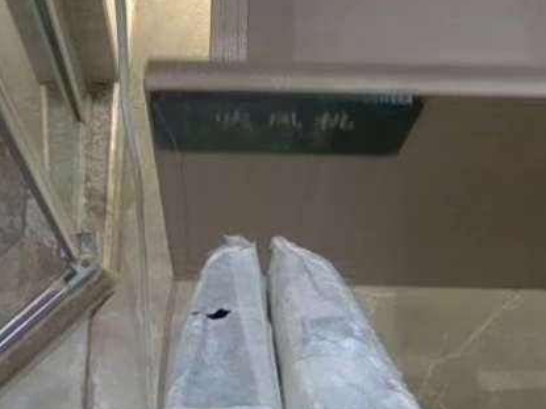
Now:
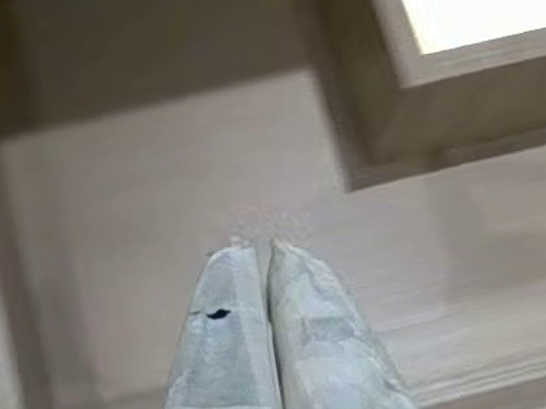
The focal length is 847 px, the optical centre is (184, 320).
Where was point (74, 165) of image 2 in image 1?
out of view
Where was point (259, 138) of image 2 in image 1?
out of view
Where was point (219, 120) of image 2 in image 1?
out of view
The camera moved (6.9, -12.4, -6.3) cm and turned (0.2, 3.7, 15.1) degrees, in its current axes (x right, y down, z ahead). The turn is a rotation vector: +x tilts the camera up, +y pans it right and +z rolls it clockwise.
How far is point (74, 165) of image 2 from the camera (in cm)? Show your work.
Match in image 1: out of view, so can't triangulate
Depth by eye ~ 60.6 cm
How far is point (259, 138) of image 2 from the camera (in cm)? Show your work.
Match in image 1: out of view, so can't triangulate
Depth by eye ~ 61.0 cm
